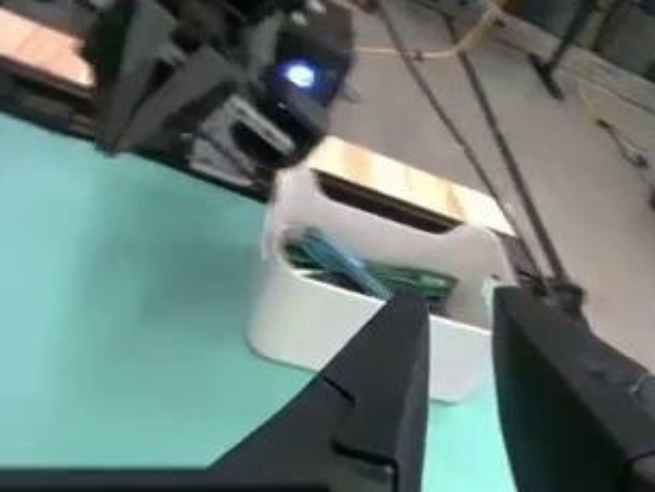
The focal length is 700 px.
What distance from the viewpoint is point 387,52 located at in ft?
12.32

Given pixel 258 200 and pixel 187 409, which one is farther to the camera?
pixel 258 200

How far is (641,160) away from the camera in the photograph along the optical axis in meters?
4.15

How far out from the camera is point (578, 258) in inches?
108.46

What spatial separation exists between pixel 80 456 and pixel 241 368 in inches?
4.59

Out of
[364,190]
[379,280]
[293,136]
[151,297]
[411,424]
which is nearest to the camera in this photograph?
[411,424]

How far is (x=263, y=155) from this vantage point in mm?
424

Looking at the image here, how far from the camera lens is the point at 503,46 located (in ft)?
15.94

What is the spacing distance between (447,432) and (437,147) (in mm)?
2620

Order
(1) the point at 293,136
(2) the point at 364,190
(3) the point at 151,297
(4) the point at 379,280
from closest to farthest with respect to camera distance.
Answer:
(1) the point at 293,136 < (3) the point at 151,297 < (4) the point at 379,280 < (2) the point at 364,190

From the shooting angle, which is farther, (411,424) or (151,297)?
(151,297)

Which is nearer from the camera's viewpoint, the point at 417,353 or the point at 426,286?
the point at 417,353

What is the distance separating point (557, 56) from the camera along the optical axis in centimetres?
463.3

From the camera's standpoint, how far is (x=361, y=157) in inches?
29.89

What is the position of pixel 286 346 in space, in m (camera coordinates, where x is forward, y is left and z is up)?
(0.473, 0.026, -0.067)

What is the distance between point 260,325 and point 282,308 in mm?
26

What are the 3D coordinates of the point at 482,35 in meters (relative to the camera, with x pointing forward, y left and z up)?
(4.834, -1.124, 1.528)

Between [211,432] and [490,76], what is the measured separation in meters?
4.09

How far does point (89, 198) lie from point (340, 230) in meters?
0.19

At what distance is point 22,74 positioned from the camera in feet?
1.97

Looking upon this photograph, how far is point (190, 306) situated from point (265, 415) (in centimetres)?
9.5

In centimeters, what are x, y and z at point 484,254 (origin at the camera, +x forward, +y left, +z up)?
(57.3, -13.3, -0.7)

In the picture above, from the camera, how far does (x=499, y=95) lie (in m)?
3.95
